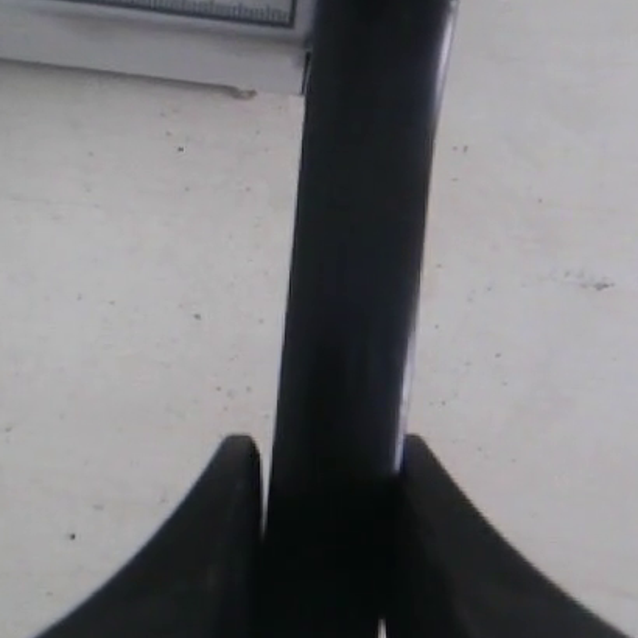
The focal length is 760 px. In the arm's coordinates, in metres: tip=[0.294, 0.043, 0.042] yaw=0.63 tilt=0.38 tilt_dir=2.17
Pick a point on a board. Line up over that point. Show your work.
Board: at (77, 0)
Spot straight below the gripper: (318, 490)
Error right in the image ~ -0.047 m
Error up in the image ~ 0.086 m
Image right, in the arm's axes = (cos(yaw), sin(yaw)) = (cos(0.63), sin(0.63)) = (0.808, 0.589)
Image up, in the arm's axes = (-sin(yaw), cos(yaw)) = (-0.589, 0.808)
Move = error right * image right + error up * image up = -0.047 * (0.808, 0.589) + 0.086 * (-0.589, 0.808) = (-0.089, 0.042) m
New position = tip + move = (0.294, 0.043) + (-0.089, 0.042) = (0.205, 0.085) m
Distance to move = sqrt((-0.089)**2 + 0.042**2) = 0.098 m
Lined up to begin with (within 0.02 m)? 0.098 >= 0.02, so no
